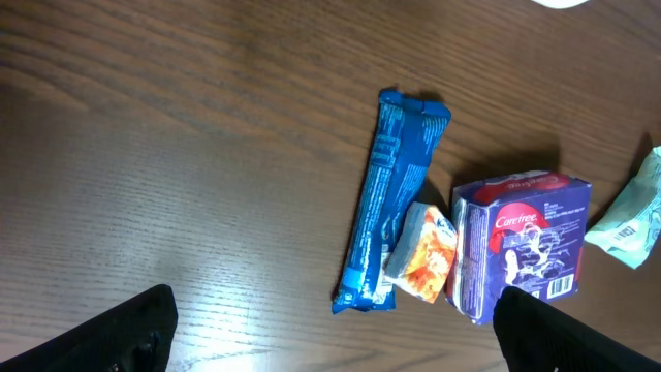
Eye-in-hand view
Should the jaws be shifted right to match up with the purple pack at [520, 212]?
yes
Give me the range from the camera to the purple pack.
around 279 mm
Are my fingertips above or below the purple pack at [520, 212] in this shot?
below
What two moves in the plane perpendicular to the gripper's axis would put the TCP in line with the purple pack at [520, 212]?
right 157 mm, down 70 mm
